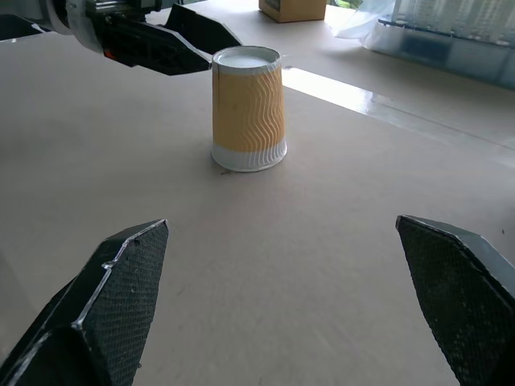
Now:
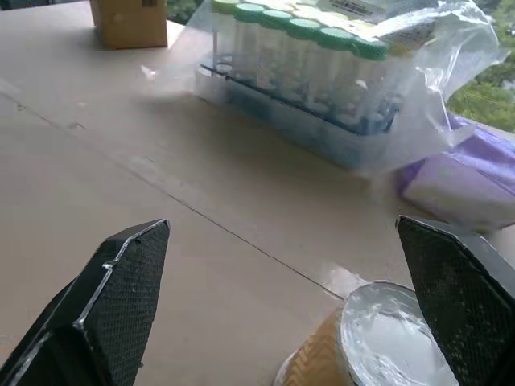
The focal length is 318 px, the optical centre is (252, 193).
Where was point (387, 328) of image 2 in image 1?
out of view
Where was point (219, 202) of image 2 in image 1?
[422, 110]
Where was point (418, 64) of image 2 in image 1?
out of view
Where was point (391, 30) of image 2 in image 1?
out of view
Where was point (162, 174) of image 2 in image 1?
[368, 93]
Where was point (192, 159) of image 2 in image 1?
[387, 87]
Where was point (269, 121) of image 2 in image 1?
[446, 61]
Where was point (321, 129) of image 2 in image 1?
[505, 60]
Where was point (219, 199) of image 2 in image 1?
[422, 109]
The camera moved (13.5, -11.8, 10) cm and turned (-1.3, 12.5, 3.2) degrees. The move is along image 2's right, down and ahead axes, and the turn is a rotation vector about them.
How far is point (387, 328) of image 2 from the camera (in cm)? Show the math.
Match in image 1: out of view, so can't triangulate
Depth ≈ 12.1 cm
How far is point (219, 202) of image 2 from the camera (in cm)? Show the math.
Match in image 1: (422, 110)
Lens distortion: small
Without the rotation = (422, 110) rotated by (1.3, -12.5, -3.2) degrees = (337, 103)
Disparity in x = 337 − 219 = 118 px
Pixels from centre = 337 − 252 = 85 px
Depth = (focal length × move right − pixels from centre × move ahead) ÷ disparity = (318 × 13.5 − 85 × 10) ÷ 118 = (4293 − 850) ÷ 118 = 3443 ÷ 118 = 29.2 cm
